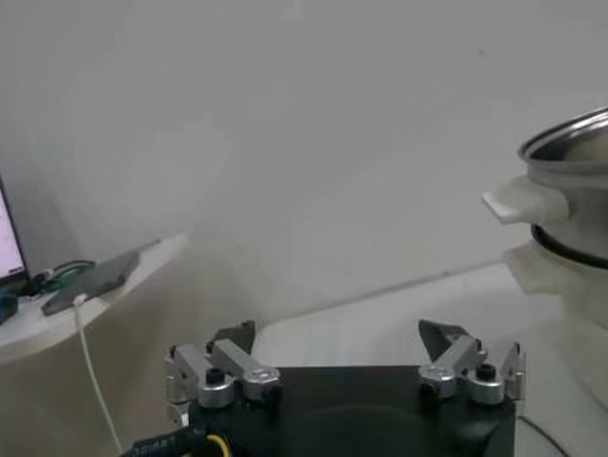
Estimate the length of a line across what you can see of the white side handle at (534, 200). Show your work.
Physical size ≈ 6.6 cm
Edge pixels: (483, 200), (566, 200)
Apparent size = 566 - 483 = 83 px
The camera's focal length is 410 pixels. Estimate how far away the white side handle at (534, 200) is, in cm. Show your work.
Depth = focal length × physical size / apparent size = 410 × 6.6 / 83 = 32.6 cm
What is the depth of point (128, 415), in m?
0.865
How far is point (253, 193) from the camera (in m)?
0.693
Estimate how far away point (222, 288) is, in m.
0.752
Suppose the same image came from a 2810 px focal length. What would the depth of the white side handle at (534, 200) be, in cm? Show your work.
Depth = focal length × physical size / apparent size = 2810 × 6.6 / 83 = 223.4 cm
